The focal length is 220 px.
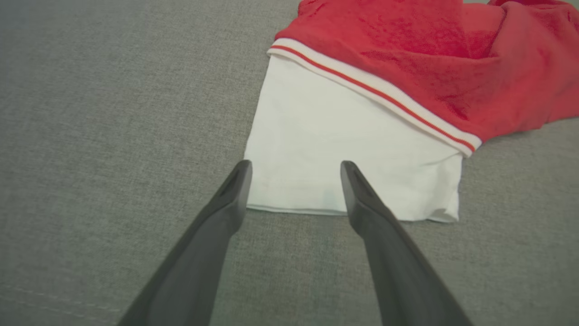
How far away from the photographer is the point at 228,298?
0.347 feet

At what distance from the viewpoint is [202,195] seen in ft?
0.396

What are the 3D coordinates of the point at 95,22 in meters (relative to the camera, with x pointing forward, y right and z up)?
(0.175, -0.163, 0.112)

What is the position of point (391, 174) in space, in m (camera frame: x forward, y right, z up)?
(0.133, 0.061, -0.011)

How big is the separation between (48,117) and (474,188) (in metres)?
0.272

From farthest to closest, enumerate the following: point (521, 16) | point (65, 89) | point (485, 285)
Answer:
point (521, 16), point (65, 89), point (485, 285)

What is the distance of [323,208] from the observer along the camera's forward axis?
123mm

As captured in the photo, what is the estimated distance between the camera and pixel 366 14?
0.191 m

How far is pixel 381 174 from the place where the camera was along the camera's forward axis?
13.2 cm

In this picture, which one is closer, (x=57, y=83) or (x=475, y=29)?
(x=57, y=83)

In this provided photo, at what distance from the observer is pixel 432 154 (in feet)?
0.459

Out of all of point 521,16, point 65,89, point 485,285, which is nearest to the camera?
point 485,285

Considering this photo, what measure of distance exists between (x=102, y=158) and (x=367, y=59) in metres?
0.184

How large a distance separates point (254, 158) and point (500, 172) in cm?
16.7

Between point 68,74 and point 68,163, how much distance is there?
0.072 meters

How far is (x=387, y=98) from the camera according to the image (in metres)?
0.153

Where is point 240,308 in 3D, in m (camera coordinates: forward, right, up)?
(0.105, -0.024, -0.074)

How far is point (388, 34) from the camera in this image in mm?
190

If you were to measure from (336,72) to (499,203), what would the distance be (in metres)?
0.140

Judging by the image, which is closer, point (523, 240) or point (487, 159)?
point (523, 240)

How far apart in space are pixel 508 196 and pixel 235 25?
24.3 centimetres

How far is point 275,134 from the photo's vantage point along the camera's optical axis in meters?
0.136

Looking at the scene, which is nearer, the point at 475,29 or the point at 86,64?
the point at 86,64
